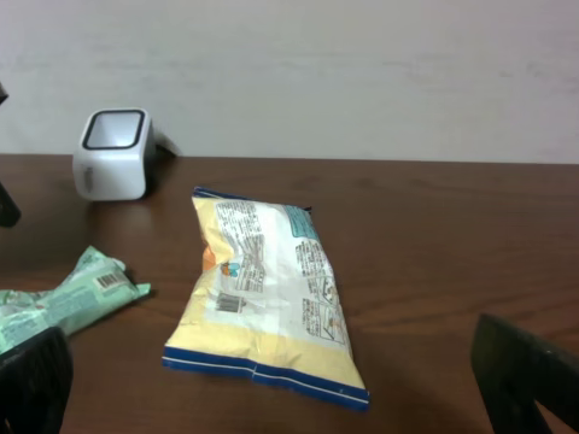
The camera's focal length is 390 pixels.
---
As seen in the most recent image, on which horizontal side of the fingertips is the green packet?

left

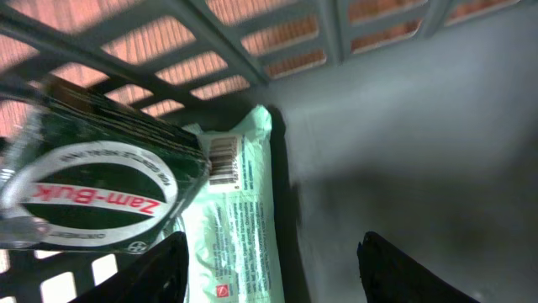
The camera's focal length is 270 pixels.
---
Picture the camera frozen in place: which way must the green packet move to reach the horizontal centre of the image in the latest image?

right

